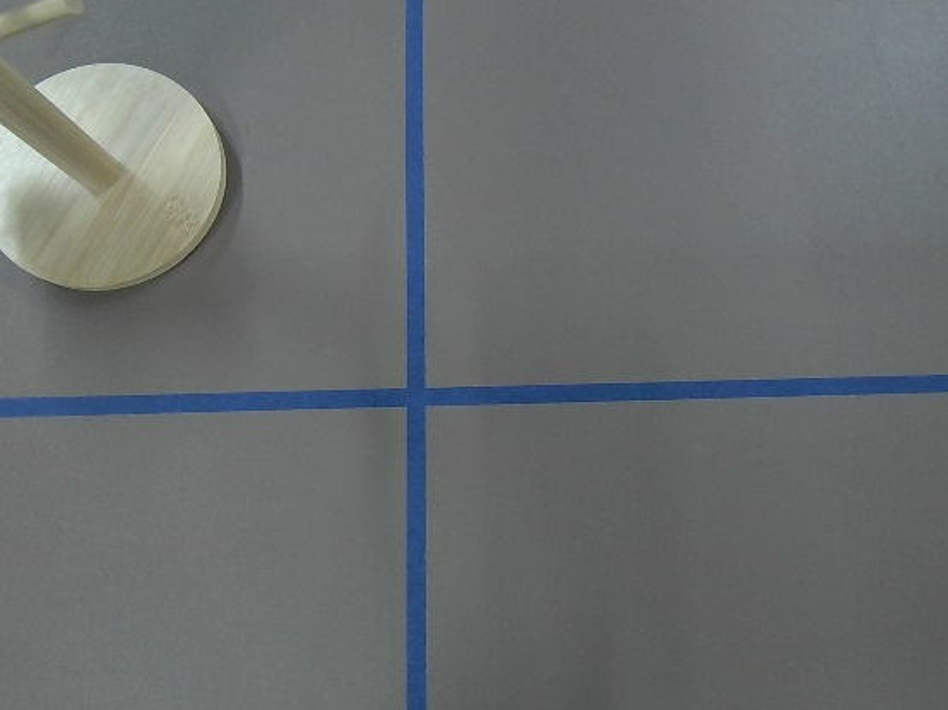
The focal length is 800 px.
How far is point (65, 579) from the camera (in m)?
0.397
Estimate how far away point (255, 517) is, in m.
0.408
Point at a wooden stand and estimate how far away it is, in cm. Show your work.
Pixel: (112, 154)
Endpoints: (112, 65), (112, 288)
Span in pixels = 288 - 65 = 223 px
Physical span ≈ 12.4 cm
Depth = focal length · physical span / span in pixels = 800 · 12.4 / 223 = 44.5 cm
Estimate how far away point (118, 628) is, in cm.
39.5
